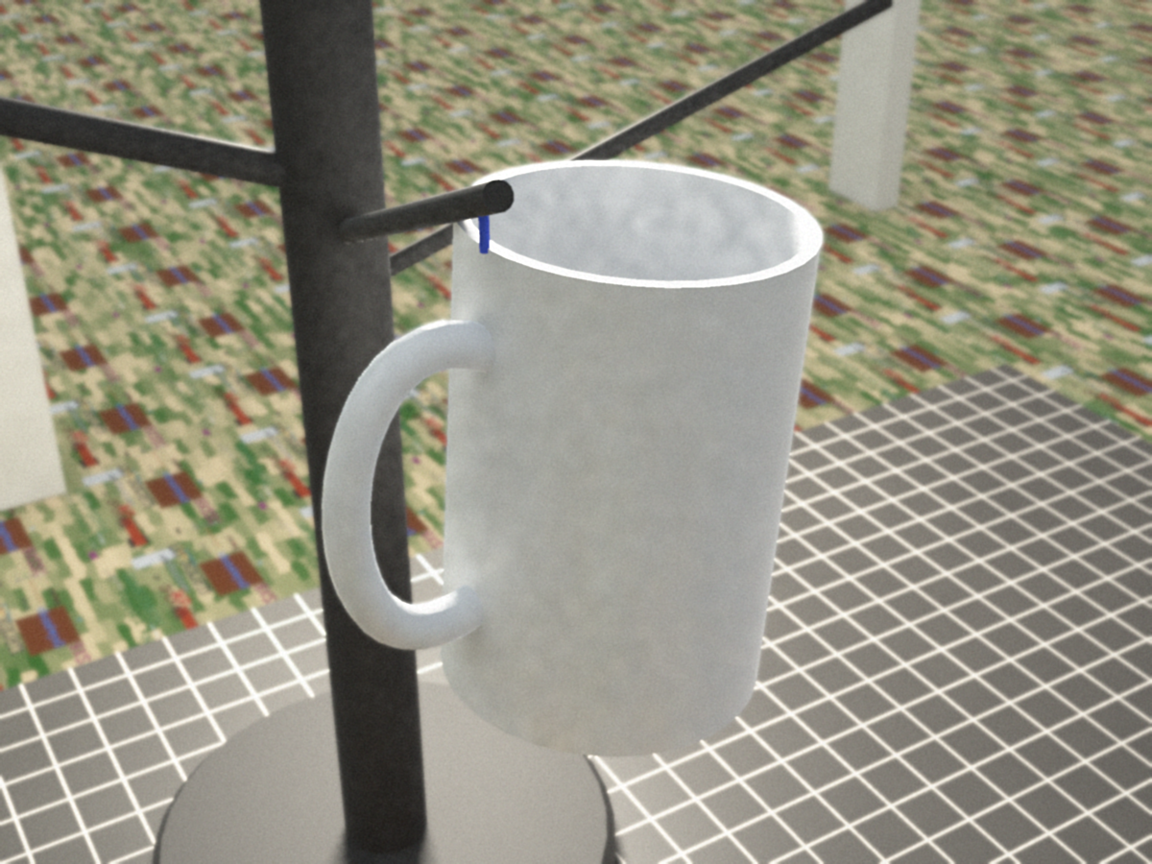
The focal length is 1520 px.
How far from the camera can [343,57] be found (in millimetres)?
374

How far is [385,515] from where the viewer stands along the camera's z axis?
44.3 centimetres

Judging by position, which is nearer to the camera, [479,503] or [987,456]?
[479,503]

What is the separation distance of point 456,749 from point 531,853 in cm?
5.8

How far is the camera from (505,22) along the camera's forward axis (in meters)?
3.987

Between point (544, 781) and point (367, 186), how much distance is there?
0.239 meters

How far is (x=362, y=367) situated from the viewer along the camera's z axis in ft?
1.366

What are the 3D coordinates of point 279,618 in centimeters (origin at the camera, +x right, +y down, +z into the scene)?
(-12.5, 7.9, 64.1)

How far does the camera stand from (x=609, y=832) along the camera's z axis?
51.7 cm

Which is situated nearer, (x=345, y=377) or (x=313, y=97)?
(x=313, y=97)

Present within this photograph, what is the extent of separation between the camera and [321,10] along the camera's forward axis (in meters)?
0.366

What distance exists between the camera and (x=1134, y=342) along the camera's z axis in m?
2.388

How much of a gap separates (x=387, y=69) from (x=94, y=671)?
10.426 feet

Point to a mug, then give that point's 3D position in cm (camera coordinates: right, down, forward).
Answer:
(597, 454), at (0.4, 0.5, 31.0)

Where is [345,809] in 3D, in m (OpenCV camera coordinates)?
(-0.077, 0.126, 0.507)

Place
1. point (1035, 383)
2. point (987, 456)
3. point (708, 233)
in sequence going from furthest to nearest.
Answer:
point (1035, 383)
point (987, 456)
point (708, 233)

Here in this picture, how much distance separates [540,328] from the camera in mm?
302

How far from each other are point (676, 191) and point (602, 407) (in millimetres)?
79
